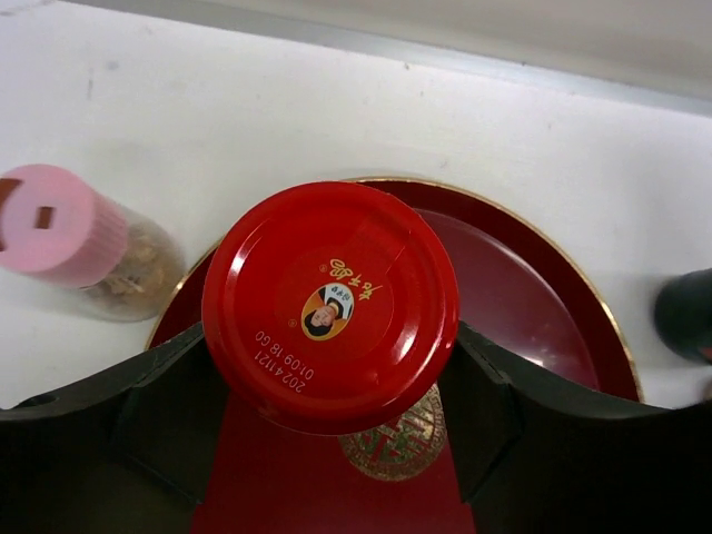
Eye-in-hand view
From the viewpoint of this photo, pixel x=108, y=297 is 9.0 inches away.
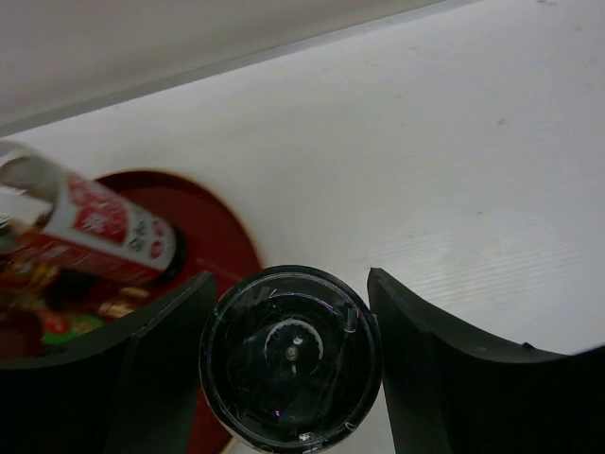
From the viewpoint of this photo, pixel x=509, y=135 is 13.1 inches away.
